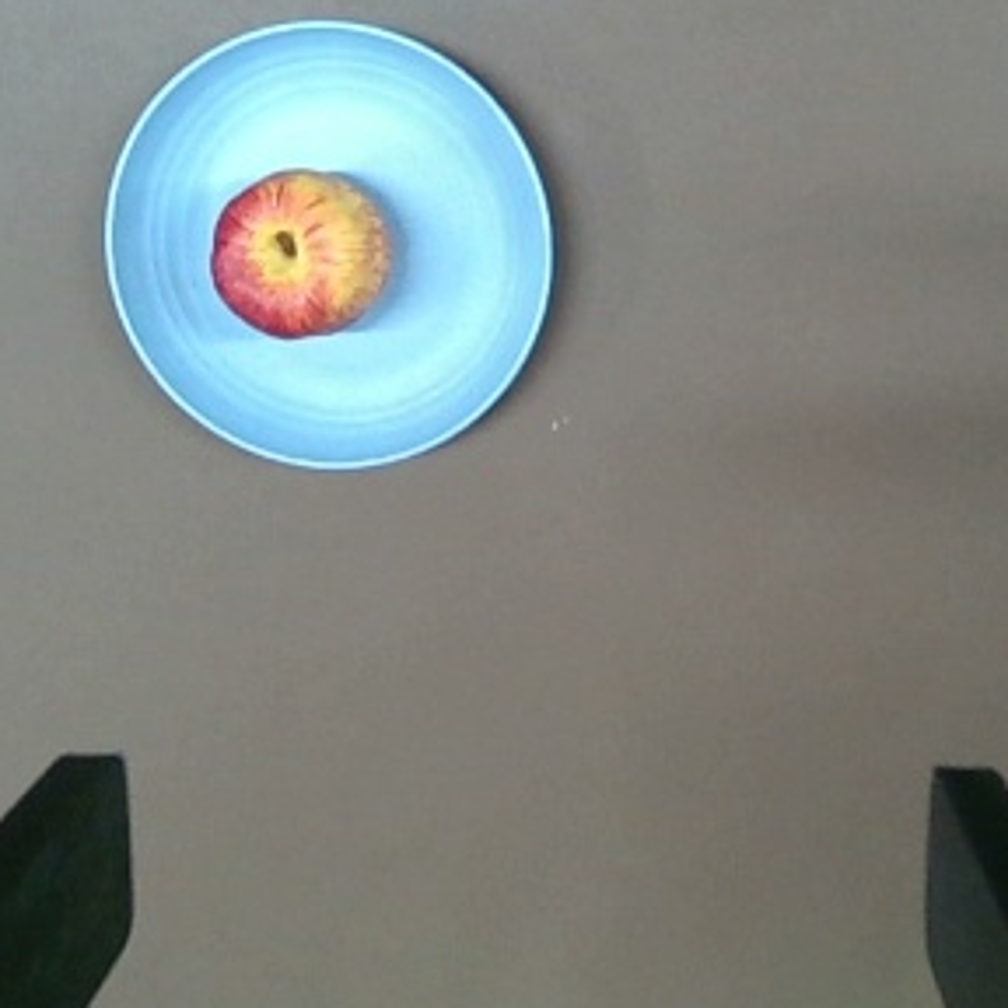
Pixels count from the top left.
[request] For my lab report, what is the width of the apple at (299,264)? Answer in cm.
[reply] 7.2cm
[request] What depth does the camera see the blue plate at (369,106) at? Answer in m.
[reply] 0.607m
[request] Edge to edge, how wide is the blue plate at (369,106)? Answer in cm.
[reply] 19.9cm
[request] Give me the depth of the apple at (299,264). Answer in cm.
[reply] 56.1cm
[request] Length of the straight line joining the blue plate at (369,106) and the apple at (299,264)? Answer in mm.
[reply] 89mm
